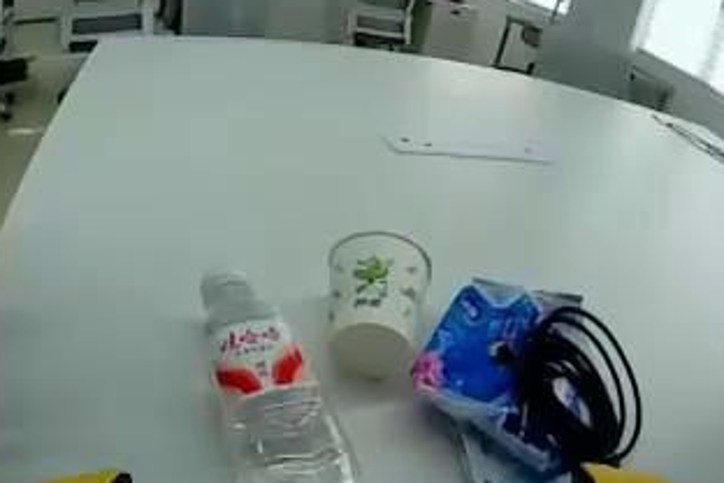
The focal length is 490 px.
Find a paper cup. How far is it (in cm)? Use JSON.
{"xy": [377, 268], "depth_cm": 31.1}
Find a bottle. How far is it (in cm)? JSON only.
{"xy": [295, 458], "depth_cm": 22.1}
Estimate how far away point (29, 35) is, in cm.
341.3
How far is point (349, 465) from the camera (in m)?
0.23
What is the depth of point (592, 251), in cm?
52.1
